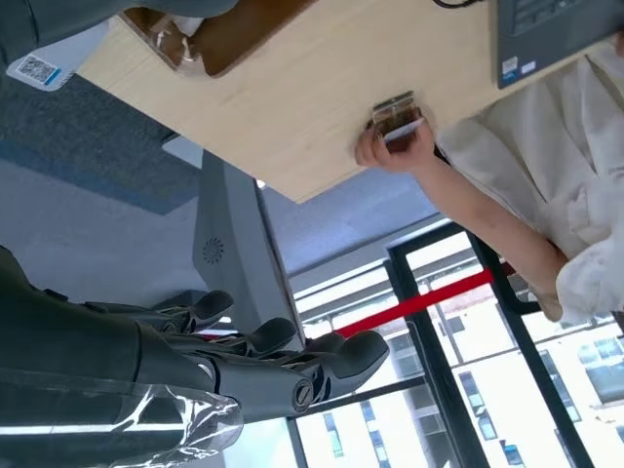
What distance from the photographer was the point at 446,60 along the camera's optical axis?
0.490m

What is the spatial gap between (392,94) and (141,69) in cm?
29.3

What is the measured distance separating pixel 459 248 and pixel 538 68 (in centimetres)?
325.9

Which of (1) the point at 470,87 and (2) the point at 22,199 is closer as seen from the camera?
(1) the point at 470,87

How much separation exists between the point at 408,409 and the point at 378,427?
309 mm

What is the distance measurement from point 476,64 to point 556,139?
321 mm

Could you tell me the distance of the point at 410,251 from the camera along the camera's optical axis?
3.769 metres

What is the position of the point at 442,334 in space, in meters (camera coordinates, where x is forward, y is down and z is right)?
(3.568, 0.836, 1.063)

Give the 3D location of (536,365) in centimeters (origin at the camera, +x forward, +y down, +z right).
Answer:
(320.3, 96.1, 163.0)

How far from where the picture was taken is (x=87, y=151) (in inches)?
57.66

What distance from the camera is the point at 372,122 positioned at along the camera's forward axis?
55.3cm

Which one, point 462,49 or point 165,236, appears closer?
point 462,49

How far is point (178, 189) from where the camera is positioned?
1.881 meters

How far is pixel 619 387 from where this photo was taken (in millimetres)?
2972

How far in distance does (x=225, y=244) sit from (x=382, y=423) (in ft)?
9.455

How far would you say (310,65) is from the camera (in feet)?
1.408

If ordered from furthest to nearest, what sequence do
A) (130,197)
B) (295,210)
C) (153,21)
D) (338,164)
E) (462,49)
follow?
(295,210) → (130,197) → (338,164) → (462,49) → (153,21)

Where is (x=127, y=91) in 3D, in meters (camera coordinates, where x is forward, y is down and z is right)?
(0.375, -0.133, -0.172)

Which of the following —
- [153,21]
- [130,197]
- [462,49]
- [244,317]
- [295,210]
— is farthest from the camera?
[295,210]

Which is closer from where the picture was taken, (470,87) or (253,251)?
(470,87)

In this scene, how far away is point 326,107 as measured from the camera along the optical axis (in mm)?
500

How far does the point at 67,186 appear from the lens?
1.604 m

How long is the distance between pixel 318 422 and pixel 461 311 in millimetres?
1626
